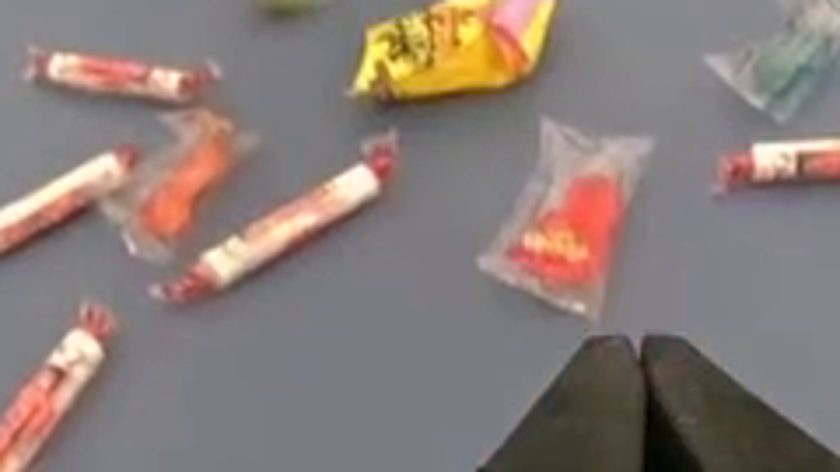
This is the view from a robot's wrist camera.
> How much distance separates the camera from the yellow packet at (467, 43)? I need it in millimeters. Digits only.
414
